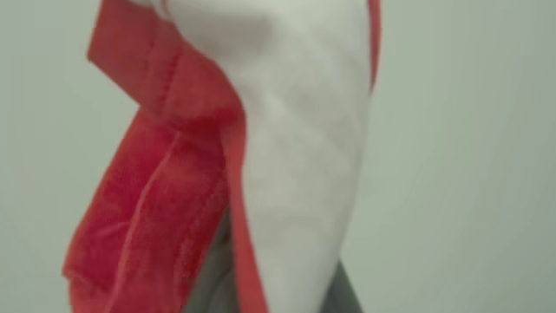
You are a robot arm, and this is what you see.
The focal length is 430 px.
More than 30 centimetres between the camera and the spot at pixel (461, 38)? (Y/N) Y
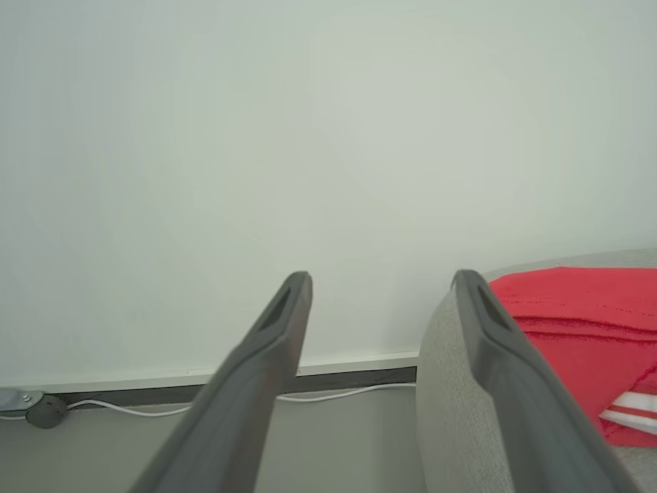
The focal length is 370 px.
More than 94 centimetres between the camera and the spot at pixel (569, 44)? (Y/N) N
